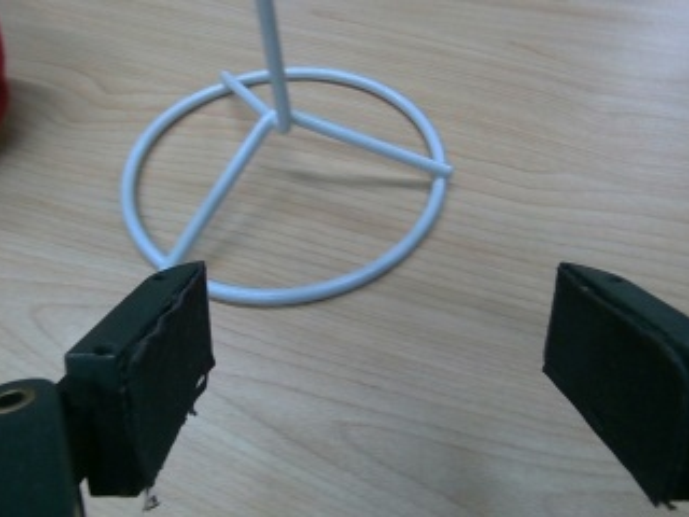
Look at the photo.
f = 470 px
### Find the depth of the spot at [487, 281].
16.6 cm.

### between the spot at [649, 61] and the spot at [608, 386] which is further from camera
The spot at [649, 61].

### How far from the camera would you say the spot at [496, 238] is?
17.8 cm.

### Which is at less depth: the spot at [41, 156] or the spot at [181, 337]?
The spot at [181, 337].

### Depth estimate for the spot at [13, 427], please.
5.5 cm.

